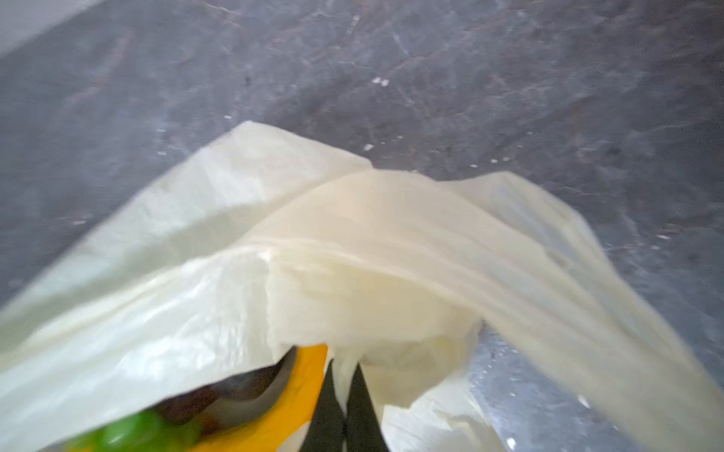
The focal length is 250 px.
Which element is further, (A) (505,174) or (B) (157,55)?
(B) (157,55)

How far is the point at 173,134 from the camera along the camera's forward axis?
27.1cm

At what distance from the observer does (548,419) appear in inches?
6.32

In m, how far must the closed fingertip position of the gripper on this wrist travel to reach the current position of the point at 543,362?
0.15

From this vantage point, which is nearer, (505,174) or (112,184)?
(505,174)

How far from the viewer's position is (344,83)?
0.22 meters

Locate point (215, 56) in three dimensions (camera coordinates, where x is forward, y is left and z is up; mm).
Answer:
(265, 137, 167)

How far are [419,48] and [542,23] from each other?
3.39 inches

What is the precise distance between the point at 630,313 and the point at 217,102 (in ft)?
1.18

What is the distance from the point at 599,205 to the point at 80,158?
51.4 centimetres

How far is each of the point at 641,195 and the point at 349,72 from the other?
22.1 cm

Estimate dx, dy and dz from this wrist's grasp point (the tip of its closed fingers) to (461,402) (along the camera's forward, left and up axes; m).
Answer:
(0.078, -0.079, -0.062)

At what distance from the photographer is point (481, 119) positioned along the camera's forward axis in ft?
0.62

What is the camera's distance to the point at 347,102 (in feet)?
0.72

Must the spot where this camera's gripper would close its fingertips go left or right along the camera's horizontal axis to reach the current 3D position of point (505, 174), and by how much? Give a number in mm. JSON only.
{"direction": "right", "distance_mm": 114}

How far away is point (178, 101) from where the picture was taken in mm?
274

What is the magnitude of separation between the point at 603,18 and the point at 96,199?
49.2cm

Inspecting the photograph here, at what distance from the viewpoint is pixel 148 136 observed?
28.1 cm

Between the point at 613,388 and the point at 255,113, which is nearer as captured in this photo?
the point at 613,388

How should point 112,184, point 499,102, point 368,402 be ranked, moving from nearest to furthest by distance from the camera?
point 368,402
point 499,102
point 112,184

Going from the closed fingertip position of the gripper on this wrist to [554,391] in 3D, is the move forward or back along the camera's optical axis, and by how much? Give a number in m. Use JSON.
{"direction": "forward", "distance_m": 0.067}

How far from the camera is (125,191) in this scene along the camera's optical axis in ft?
0.93

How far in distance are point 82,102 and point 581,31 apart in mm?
516

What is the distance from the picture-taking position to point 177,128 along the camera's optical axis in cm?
27.0

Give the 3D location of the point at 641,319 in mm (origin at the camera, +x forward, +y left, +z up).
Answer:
(149, -174, -51)

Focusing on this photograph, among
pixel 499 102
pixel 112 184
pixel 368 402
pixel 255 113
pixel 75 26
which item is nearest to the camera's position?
pixel 368 402

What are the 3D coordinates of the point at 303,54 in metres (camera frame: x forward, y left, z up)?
(0.236, 0.040, 0.150)
